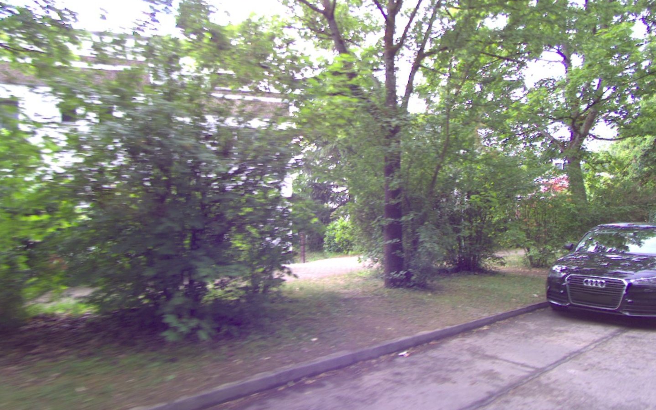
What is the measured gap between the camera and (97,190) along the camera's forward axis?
5.29 metres

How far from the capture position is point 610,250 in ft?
24.0

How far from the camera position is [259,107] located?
5.00 meters

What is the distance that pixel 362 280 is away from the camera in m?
9.02

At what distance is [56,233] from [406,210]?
5572 mm

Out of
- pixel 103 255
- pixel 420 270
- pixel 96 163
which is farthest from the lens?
pixel 420 270

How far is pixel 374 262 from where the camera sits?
981 cm

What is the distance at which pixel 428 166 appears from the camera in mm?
8387

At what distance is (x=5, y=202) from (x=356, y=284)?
19.2 ft

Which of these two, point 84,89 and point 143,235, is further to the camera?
point 143,235

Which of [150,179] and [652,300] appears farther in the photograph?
[652,300]

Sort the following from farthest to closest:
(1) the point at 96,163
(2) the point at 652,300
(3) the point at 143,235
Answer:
(2) the point at 652,300 > (1) the point at 96,163 > (3) the point at 143,235

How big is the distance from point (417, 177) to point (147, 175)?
17.0 ft

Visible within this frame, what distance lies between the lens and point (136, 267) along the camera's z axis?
4876 millimetres

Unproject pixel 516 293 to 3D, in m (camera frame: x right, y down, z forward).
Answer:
(3.30, 1.50, 8.19)

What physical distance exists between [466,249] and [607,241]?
8.96ft

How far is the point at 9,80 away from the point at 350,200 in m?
7.87

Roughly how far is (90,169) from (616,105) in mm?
17977

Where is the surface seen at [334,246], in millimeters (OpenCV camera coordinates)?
(284, 1776, 20119)

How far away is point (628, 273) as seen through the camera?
257 inches

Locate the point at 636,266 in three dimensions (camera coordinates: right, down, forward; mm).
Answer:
(4251, 826, 6597)

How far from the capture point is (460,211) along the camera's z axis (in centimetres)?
1076
